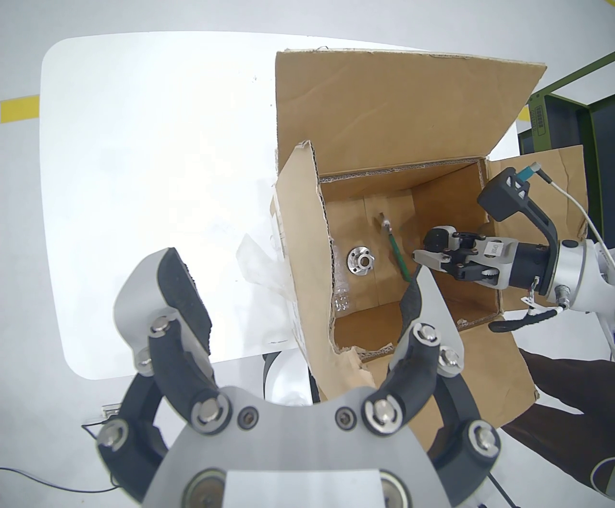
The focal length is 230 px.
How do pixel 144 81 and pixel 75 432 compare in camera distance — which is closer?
pixel 144 81

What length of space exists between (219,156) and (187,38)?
0.22 metres

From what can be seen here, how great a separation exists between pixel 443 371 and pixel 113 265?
1.523 ft

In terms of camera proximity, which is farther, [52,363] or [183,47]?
[52,363]

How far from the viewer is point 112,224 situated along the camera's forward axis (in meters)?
0.37

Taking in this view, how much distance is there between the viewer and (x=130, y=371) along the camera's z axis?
37.8cm

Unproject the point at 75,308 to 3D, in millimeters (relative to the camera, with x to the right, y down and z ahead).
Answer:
(-372, 86, 359)

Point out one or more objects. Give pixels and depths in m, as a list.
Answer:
- green-handled wrench (397, 250): 0.456 m

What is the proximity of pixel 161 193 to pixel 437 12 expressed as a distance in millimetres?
1463

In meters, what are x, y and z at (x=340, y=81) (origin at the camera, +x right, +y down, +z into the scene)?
(0.034, -0.142, 0.181)

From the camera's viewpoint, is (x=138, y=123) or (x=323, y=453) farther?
(x=138, y=123)

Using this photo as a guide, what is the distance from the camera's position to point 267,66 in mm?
409

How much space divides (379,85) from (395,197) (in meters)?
0.30

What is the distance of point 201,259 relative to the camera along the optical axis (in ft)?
1.31

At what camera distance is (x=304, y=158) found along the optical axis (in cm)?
16.0

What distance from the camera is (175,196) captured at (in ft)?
1.27

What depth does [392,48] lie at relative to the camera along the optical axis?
460 mm

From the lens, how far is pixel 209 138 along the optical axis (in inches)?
15.58
